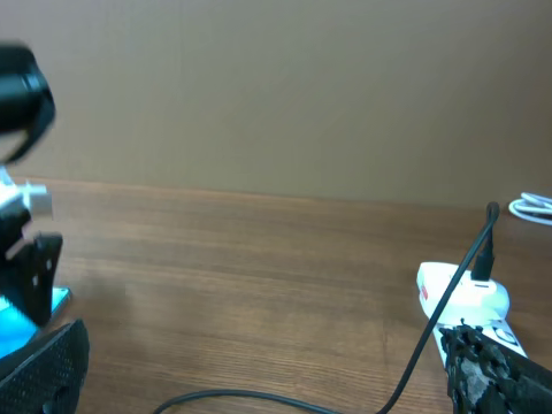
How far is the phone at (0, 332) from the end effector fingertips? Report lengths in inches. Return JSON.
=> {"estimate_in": 13.6}
